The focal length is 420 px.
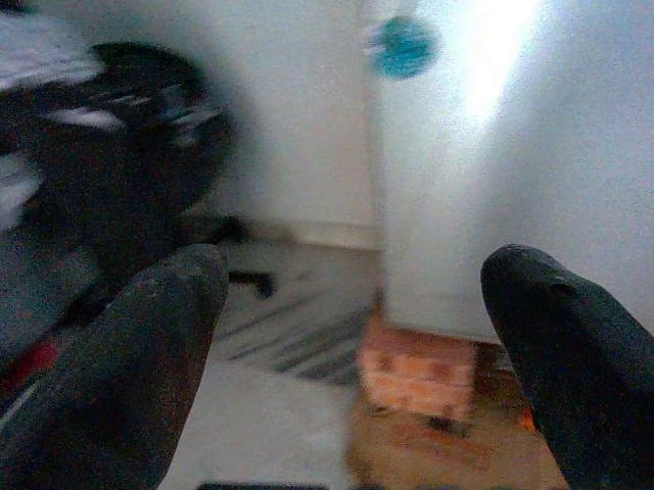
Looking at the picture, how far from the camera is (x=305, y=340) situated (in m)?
1.062

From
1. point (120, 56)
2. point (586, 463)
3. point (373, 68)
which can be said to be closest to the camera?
point (586, 463)

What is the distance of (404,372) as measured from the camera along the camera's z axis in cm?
80.9

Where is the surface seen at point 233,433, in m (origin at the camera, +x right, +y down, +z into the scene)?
(-0.206, 0.403, 0.894)

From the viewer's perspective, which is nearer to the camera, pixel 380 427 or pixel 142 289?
pixel 142 289

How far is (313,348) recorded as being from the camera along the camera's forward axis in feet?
3.405

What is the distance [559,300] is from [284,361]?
3.262ft

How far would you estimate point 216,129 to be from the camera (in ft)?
3.315

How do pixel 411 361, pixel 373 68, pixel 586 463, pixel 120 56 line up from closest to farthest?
1. pixel 586 463
2. pixel 373 68
3. pixel 411 361
4. pixel 120 56

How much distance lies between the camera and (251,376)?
995 mm

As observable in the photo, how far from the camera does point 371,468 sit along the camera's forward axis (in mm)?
814

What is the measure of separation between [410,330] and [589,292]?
0.773 m

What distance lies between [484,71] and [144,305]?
507 millimetres

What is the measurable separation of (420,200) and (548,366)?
0.584 m

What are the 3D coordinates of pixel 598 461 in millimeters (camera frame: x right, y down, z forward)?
(41, 33, 64)

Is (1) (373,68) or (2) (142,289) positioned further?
(1) (373,68)

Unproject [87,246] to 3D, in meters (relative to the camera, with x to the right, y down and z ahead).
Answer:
(-0.480, 0.001, 0.826)

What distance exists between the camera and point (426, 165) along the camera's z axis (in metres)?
0.596

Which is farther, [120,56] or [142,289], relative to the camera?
[120,56]

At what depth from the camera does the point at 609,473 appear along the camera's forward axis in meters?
0.062

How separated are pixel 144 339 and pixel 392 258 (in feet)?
2.281

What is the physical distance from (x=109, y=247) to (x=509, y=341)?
33.99 inches

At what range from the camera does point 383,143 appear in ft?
1.965
